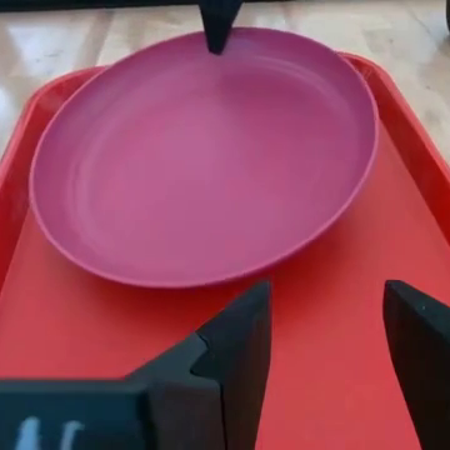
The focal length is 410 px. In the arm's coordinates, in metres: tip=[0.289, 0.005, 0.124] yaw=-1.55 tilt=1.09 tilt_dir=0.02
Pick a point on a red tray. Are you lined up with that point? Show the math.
Red tray: pixel (416, 270)
Spot straight below the gripper: (307, 437)
Error right in the image ≈ 0.079 m
Error up in the image ≈ 0.106 m
Image right, in the arm's axes = (cos(yaw), sin(yaw)) = (cos(-1.55), sin(-1.55)) = (0.021, -1.000)
Image up, in the arm's axes = (-sin(yaw), cos(yaw)) = (1.000, 0.021)
Move = error right * image right + error up * image up = 0.079 * (0.021, -1.000) + 0.106 * (1.000, 0.021) = (0.108, -0.077) m
Target = tip + move = (0.289, 0.005) + (0.108, -0.077) = (0.397, -0.072) m
Length of the move = sqrt(0.108^2 + (-0.077)^2) = 0.133 m
Lined up (within 0.02 m)? 0.133 >= 0.02, so no
